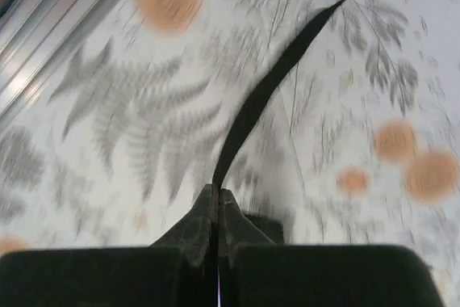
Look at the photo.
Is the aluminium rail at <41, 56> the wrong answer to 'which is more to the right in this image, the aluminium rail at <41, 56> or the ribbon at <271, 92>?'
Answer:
Yes
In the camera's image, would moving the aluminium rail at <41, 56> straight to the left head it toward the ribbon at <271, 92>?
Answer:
No
